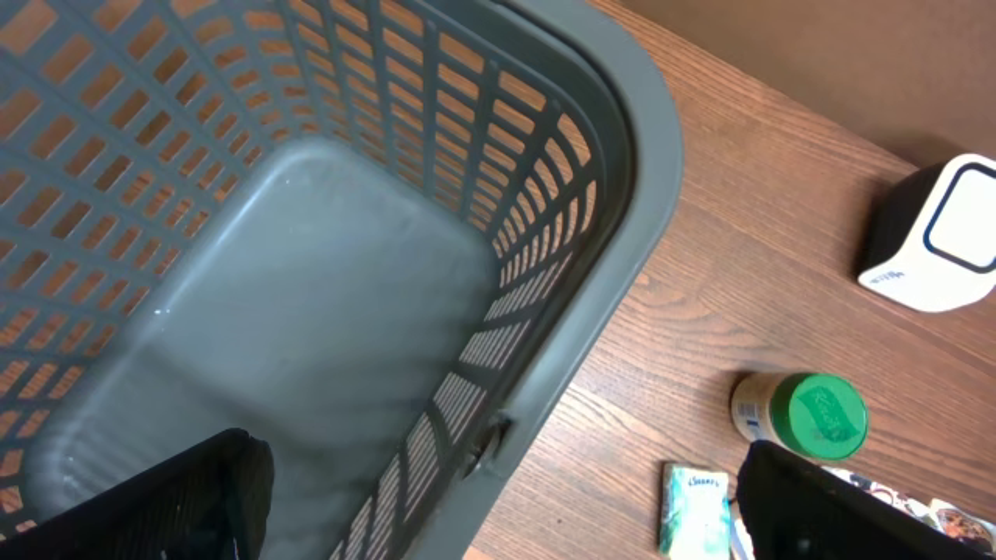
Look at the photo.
Prompt: Which of the grey basket at column 606, row 203 and the green-lidded jar at column 810, row 413 sits nearer to my fingertips?
Response: grey basket

